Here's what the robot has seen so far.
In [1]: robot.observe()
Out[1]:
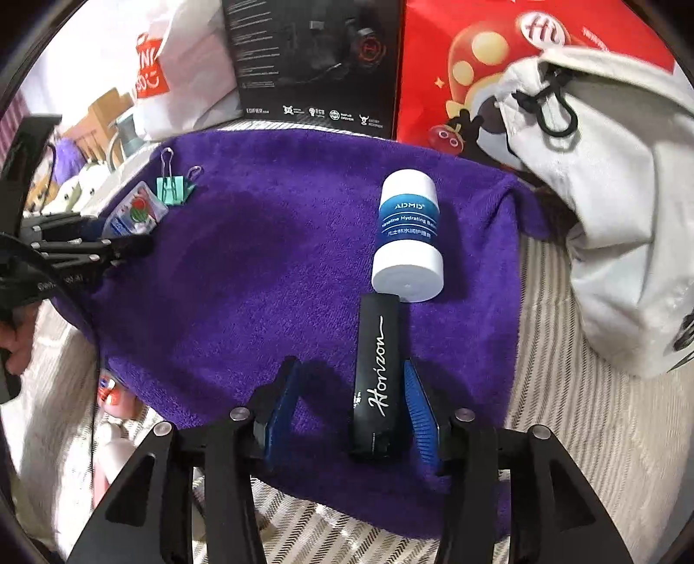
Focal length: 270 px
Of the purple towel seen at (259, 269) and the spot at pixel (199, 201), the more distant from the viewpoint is the spot at pixel (199, 201).
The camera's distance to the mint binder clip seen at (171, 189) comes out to 19 cm.
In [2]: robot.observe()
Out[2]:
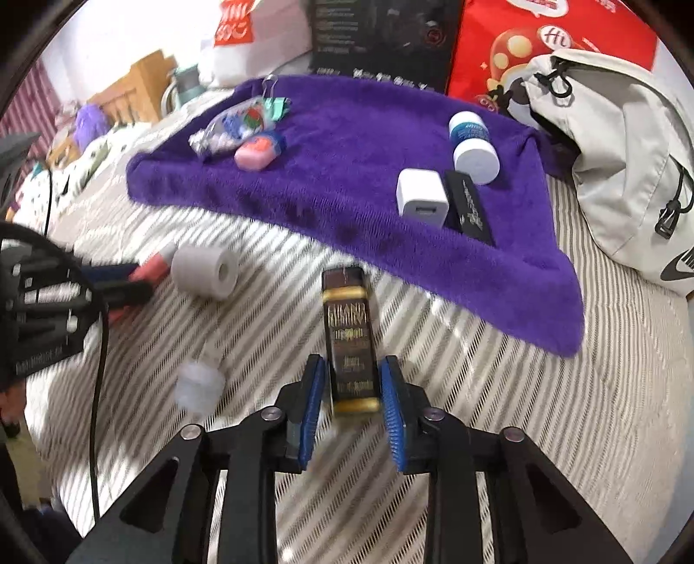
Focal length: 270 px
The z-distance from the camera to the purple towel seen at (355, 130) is 22 cm.
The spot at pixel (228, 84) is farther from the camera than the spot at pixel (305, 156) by 12 cm.
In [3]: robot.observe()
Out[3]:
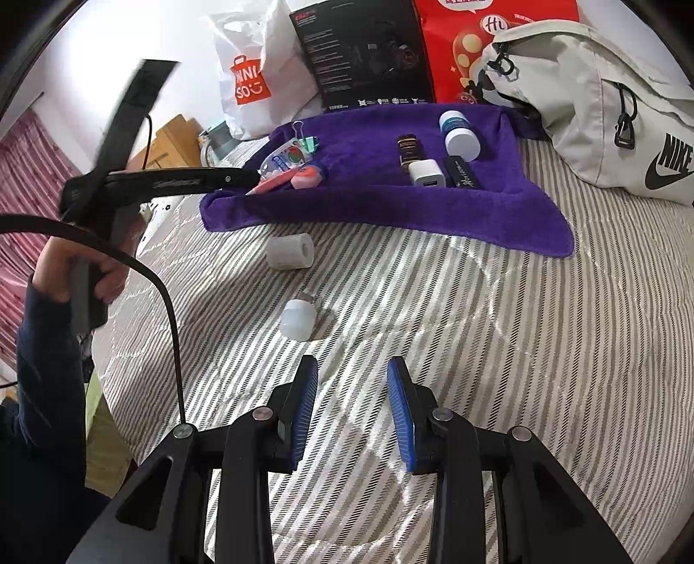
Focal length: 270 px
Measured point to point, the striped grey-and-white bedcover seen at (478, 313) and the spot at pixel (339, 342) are 9 cm apart.
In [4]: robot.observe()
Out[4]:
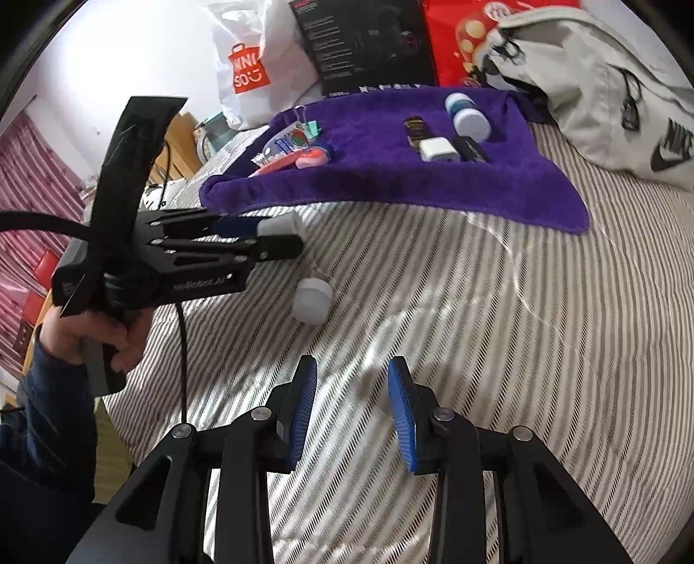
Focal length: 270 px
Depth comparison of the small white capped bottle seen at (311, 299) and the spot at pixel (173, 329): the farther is the spot at pixel (173, 329).
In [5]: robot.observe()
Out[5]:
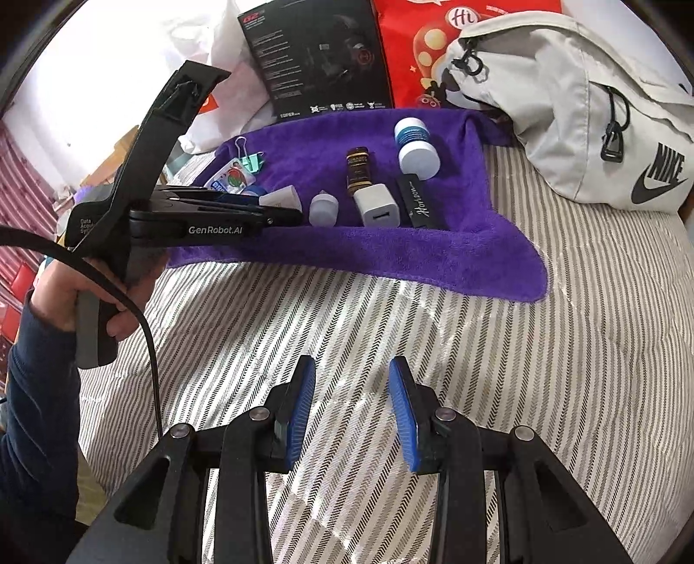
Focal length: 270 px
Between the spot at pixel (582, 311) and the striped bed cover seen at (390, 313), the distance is 14 cm.
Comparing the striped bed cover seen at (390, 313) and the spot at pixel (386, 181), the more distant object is the spot at pixel (386, 181).
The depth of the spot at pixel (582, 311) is 14 cm.
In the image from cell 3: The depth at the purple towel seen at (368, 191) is 20 cm.
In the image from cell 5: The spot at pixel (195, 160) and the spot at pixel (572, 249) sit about 63 cm from each other.
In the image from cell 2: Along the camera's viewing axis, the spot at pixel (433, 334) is 13 cm out.
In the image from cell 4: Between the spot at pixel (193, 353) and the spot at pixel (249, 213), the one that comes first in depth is the spot at pixel (193, 353).
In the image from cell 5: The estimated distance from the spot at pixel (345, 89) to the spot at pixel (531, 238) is 33 cm.
